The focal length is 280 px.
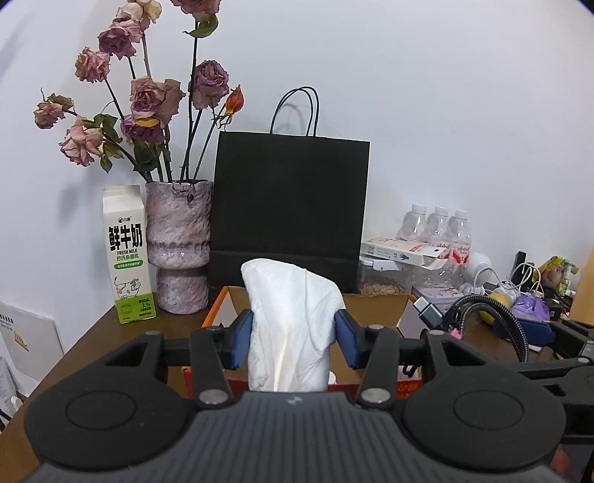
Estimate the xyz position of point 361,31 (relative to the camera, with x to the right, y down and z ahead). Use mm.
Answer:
(147, -483, 466)

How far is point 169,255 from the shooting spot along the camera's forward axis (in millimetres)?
429

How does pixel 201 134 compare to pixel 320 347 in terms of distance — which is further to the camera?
pixel 201 134

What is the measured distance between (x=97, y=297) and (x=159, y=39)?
2.111 feet

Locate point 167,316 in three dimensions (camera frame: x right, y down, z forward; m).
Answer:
(-0.234, 0.127, 0.460)

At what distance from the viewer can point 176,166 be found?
518mm

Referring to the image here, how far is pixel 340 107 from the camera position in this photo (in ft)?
1.682

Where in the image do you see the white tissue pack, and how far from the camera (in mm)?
(290, 327), 140 mm

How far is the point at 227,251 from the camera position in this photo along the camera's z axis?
45.5 cm

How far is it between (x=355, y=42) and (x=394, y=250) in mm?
458

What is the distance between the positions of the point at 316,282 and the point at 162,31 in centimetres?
65.6

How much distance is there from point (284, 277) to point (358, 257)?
0.310m

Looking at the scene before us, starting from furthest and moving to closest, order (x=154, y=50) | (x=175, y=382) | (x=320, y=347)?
(x=154, y=50)
(x=175, y=382)
(x=320, y=347)

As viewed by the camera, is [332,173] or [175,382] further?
[332,173]

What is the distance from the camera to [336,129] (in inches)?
20.61

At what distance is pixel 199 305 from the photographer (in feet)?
1.598

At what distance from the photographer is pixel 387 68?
493 millimetres

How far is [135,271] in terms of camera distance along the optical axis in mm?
408
